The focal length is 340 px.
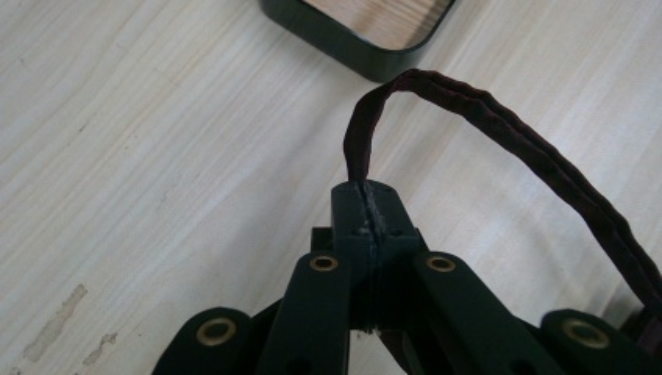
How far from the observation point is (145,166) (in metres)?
0.169

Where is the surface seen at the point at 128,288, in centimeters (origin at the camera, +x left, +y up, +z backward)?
(9.6, -4.8, -16.0)

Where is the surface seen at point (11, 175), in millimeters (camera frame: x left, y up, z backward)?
(160, 6, -169)

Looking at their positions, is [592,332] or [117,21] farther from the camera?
[117,21]

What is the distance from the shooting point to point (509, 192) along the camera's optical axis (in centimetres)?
16.6

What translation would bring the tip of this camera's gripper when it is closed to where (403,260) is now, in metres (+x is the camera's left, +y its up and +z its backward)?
(-0.007, -0.010, 0.034)

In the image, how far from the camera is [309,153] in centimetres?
17.0

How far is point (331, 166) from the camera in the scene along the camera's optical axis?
0.169 m

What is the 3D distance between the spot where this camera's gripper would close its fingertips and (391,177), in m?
0.059

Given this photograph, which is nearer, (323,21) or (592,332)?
(592,332)

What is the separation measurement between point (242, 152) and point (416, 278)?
0.400 ft

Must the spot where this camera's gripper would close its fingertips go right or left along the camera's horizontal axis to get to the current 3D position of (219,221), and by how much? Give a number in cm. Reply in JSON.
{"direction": "left", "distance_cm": 6.4}

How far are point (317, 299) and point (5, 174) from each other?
7.68 inches

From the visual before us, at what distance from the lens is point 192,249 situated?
163 mm

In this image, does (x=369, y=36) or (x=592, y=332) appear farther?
(x=369, y=36)

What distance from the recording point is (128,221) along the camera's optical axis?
0.541 feet

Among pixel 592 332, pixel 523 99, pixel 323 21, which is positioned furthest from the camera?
pixel 523 99

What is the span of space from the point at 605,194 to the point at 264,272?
171 millimetres

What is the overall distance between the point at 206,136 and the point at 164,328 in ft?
0.308

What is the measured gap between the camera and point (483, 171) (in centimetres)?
16.8

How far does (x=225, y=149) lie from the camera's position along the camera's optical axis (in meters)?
0.171

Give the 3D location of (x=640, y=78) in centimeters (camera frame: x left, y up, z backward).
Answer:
(-16.2, 5.7, -17.6)

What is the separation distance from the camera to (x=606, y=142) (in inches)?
6.71

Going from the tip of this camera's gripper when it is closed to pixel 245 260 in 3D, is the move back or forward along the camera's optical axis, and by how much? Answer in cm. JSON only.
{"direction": "forward", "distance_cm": 4.8}

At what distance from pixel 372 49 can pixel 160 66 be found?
0.112 metres

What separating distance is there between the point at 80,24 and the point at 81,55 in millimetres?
19

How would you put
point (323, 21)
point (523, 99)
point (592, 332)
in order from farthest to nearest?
point (523, 99) → point (323, 21) → point (592, 332)
